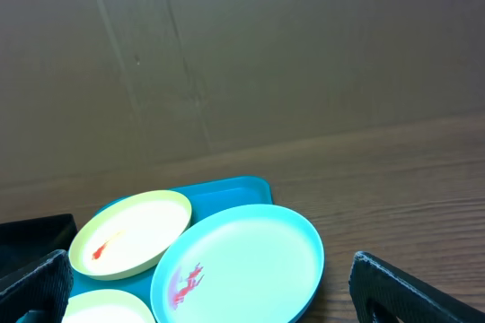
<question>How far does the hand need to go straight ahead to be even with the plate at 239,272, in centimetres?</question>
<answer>About 17.0 centimetres, forward only.</answer>
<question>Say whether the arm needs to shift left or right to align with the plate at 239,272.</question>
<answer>Easy: right.</answer>
